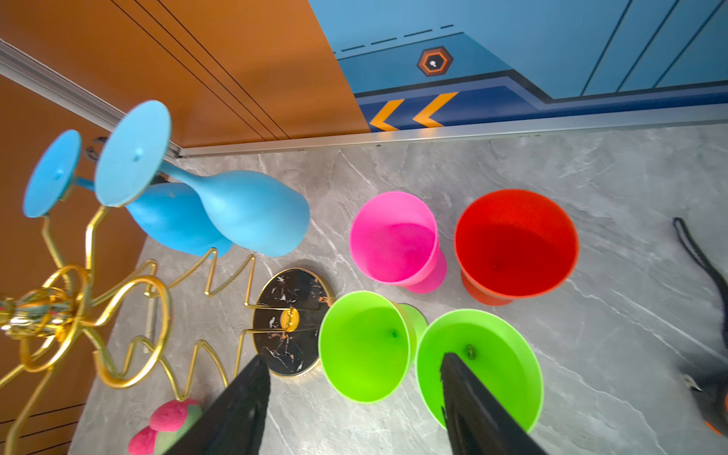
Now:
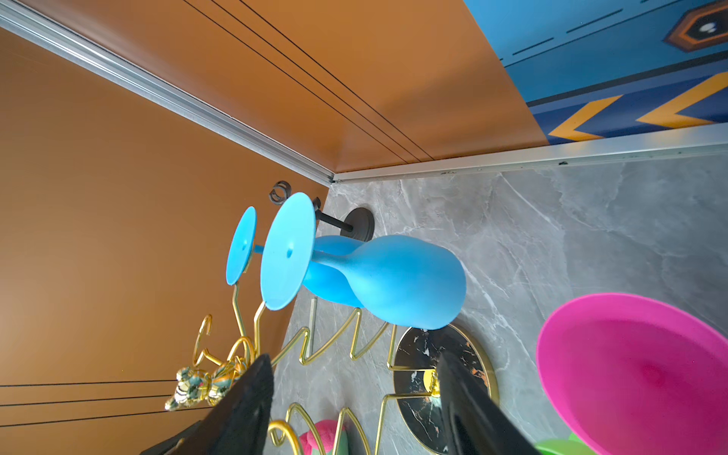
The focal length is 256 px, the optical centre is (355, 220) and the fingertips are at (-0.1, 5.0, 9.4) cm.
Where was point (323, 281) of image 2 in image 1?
[170, 223]
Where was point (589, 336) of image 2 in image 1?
[382, 236]
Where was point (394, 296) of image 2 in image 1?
[249, 216]
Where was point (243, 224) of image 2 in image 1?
[54, 153]
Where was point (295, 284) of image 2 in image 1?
[142, 182]
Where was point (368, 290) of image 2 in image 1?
[223, 209]
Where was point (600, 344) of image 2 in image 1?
[386, 239]
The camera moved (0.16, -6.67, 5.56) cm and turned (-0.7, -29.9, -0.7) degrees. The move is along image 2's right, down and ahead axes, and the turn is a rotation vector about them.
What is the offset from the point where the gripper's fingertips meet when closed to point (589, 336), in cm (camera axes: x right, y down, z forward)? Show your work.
Same point in image 1: (382, 236)
Lens distortion: small
Without the rotation = (382, 236) rotated by (0.7, 29.9, 0.7) degrees = (540, 237)
Parallax in y = 237 − 336 = -99 px
Pixels from centre = 237 − 220 = 17 px
Depth = (focal length × move down − pixels from centre × move ahead) / parallax = (256 × (-6.67) − 17 × 5.56) / (-99) = (-1707.52 − 94.52) / (-99) = -1802.04 / (-99) = 18.2 cm
Right of the camera ≈ 16.7 cm
Down from the camera ≈ 7.8 cm
Offset = (right, down, depth) − fingertips = (16.7, 7.8, 18.2) − (-0.1, 5.0, 9.4) = (16.8, 2.8, 8.8) cm
Would the fingertips close on that exact spot? no
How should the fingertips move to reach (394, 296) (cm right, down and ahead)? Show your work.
Same point in image 1: (249, 216)
Lens distortion: small
Without the rotation = (249, 216) rotated by (0.7, 29.9, 0.7) degrees = (388, 213)
Parallax in y = 213 − 296 = -83 px
Pixels from centre = 213 − 220 = -7 px
Depth = (focal length × move down − pixels from centre × move ahead) / parallax = (256 × (-6.67) − (-7) × 5.56) / (-83) = (-1707.52 − (-38.92)) / (-83) = -1668.6 / (-83) = 20.1 cm
Right of the camera ≈ 3.0 cm
Down from the camera ≈ 5.6 cm
Offset = (right, down, depth) − fingertips = (3.0, 5.6, 20.1) − (-0.1, 5.0, 9.4) = (3.1, 0.6, 10.7) cm
Would the fingertips close on that exact spot? no
